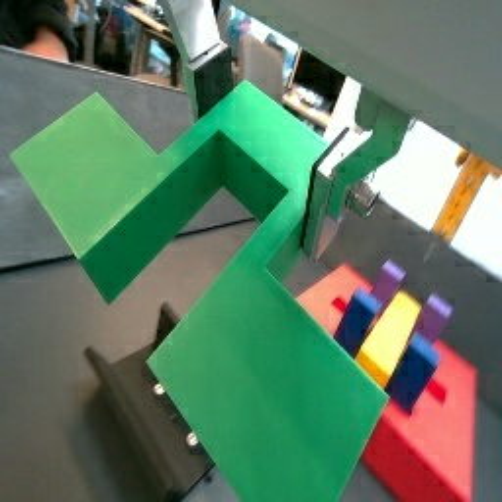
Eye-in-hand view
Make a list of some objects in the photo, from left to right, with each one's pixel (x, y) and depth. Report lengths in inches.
black metal bracket: [161, 438], 10.6 in
gray chair: [259, 63], 69.4 in
blue block: [353, 326], 14.1 in
yellow block: [385, 346], 14.0 in
purple block: [391, 277], 17.9 in
blue block: [420, 359], 12.5 in
red block: [424, 455], 11.7 in
purple block: [436, 312], 16.6 in

